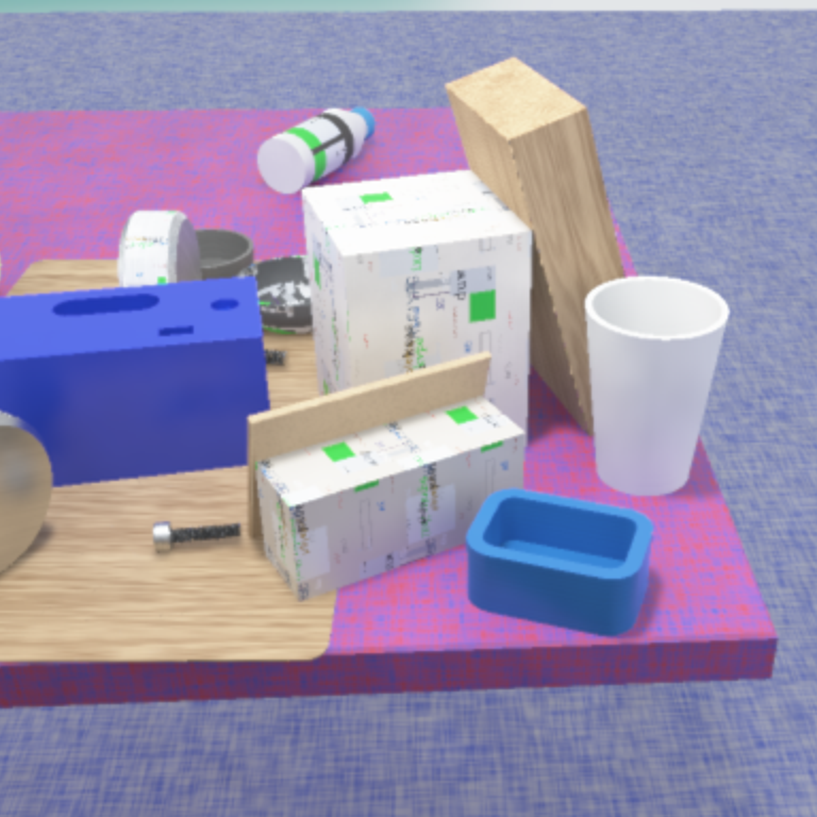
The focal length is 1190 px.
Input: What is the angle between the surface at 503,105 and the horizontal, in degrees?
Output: 16
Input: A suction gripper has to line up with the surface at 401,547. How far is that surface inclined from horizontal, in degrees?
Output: 90
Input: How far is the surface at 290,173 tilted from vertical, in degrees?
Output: 0
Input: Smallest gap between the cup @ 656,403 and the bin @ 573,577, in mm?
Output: 56
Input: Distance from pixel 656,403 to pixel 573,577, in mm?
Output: 116
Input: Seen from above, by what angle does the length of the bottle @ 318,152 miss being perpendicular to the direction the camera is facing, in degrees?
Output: 62
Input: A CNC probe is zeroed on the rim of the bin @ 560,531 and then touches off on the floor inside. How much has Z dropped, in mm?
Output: 26
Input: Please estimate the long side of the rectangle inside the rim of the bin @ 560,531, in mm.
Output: 68
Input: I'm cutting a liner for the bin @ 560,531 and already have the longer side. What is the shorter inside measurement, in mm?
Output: 41
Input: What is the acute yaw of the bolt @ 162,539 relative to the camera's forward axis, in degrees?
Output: 85
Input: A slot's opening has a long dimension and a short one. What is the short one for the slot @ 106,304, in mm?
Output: 22
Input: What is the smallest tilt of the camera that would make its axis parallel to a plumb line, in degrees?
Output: 59
